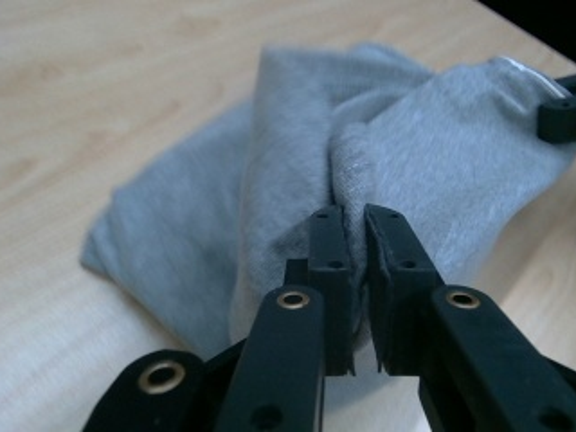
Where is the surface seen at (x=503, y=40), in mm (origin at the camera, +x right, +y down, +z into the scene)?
(222, -181, 386)

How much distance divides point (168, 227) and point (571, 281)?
0.231m

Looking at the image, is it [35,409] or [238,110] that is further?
[238,110]

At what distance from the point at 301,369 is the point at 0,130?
225 millimetres

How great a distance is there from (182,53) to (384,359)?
258mm

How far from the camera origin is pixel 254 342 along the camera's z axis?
0.205 ft

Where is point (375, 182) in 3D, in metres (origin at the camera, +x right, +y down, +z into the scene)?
(0.031, -0.012, 0.134)

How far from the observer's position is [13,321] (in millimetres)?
160

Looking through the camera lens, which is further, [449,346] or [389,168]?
[389,168]

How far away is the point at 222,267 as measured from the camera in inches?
7.24

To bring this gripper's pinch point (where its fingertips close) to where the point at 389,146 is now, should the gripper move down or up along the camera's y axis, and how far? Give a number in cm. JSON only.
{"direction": "up", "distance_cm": 3.9}

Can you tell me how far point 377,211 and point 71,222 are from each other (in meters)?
0.148

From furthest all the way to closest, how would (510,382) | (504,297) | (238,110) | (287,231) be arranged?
(238,110) → (504,297) → (287,231) → (510,382)

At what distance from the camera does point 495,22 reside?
0.406 metres

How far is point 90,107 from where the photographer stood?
231 millimetres

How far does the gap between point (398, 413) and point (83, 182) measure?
18.4 cm

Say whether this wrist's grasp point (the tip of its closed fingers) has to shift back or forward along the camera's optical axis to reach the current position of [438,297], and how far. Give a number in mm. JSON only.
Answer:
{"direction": "back", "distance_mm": 42}

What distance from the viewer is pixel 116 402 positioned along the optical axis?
55 millimetres

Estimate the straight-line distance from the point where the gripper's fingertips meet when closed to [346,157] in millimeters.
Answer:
40

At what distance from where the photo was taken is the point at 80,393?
0.150 metres

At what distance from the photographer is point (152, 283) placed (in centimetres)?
17.3

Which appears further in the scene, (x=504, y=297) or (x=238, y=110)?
(x=238, y=110)

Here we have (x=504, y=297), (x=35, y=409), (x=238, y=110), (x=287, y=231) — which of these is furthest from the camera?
(x=238, y=110)

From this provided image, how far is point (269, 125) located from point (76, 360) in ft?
0.393

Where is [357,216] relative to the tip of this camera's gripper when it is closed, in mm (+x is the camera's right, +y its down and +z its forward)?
(4, -7, 7)

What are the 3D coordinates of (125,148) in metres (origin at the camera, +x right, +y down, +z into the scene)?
(-0.088, -0.037, 0.219)

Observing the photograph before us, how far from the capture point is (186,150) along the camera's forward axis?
219 millimetres
